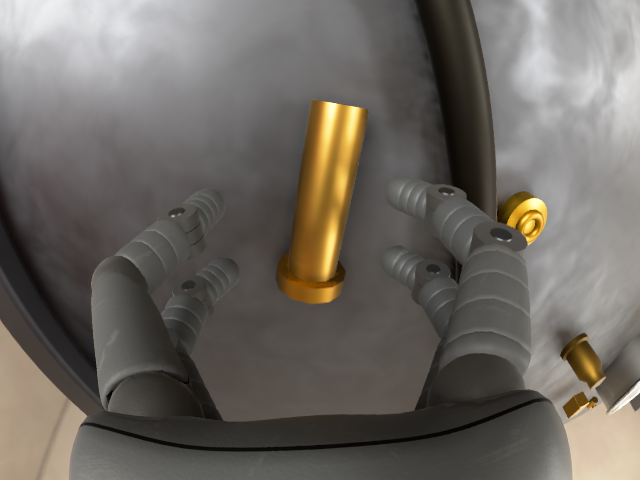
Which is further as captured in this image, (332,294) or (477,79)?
(332,294)

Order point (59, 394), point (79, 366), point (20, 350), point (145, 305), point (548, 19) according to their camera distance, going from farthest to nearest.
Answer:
point (59, 394), point (20, 350), point (79, 366), point (548, 19), point (145, 305)

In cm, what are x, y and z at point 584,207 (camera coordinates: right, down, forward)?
(22.5, -2.8, 18.1)

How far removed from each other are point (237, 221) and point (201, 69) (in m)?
0.090

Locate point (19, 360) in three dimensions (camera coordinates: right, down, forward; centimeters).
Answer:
(-179.4, 71.9, 100.6)

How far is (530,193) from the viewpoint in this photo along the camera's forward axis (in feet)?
0.554

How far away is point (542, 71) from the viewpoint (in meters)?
0.127

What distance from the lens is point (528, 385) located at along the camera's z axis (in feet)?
1.138

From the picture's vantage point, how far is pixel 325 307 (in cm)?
21.4

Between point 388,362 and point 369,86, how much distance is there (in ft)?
0.763

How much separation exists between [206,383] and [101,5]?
1.071 feet

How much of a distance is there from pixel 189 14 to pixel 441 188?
0.146 meters

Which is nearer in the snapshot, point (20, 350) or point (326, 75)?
point (326, 75)

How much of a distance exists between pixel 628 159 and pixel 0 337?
2.297 metres

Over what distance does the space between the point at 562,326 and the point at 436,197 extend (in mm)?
330

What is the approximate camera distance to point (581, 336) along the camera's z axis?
28.6cm

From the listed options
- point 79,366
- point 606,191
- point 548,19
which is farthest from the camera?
point 79,366

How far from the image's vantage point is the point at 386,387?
11.23 inches

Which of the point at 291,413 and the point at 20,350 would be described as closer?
the point at 291,413

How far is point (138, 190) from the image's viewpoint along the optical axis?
0.156m

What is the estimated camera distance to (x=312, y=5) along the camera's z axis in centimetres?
11.2

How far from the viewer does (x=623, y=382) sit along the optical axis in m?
0.352

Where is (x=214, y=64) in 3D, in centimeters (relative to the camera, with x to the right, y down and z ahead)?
(-5.3, -8.8, 12.4)
